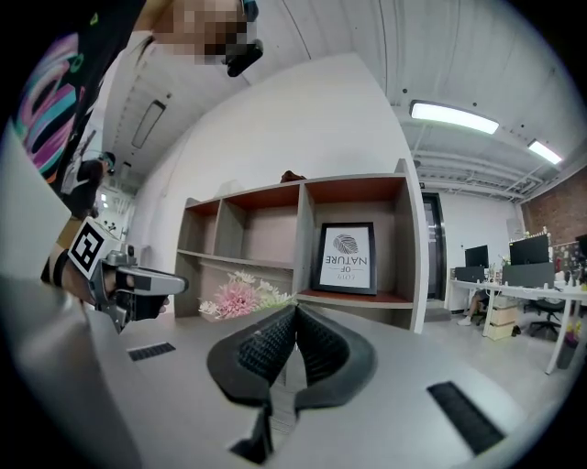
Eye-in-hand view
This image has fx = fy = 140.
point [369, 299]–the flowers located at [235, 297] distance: 260 mm
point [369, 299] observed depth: 258 mm
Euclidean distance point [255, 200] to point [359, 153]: 417 mm
